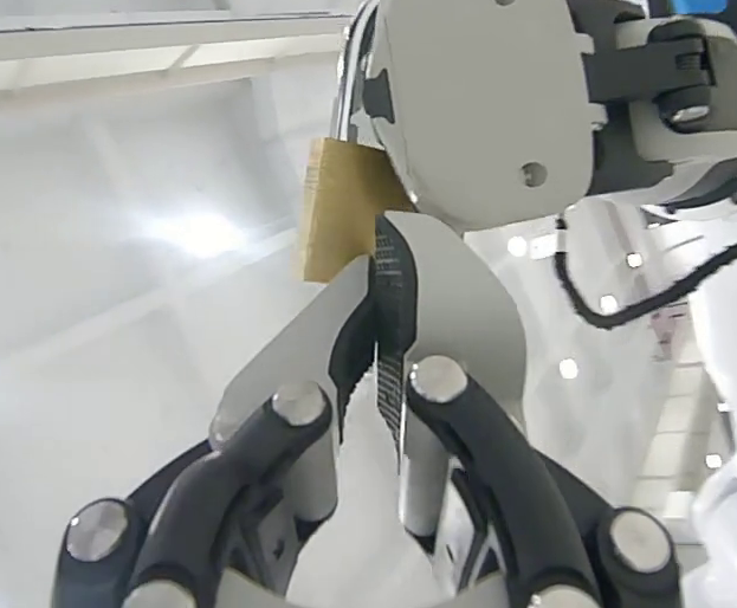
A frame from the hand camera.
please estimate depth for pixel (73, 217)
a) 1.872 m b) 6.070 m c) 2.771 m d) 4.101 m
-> c)
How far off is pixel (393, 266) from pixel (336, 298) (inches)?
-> 0.5 in
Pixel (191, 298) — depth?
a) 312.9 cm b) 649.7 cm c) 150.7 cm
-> a)
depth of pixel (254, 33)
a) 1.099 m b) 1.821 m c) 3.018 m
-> c)
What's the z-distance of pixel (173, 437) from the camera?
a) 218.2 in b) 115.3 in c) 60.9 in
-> b)
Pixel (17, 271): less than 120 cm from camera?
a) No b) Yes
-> a)
